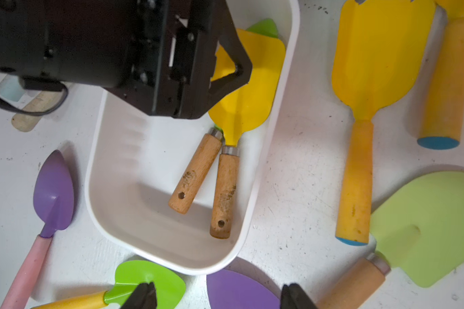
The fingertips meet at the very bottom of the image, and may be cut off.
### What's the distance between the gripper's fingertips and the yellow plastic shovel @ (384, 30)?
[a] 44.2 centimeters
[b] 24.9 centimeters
[b] 24.9 centimeters

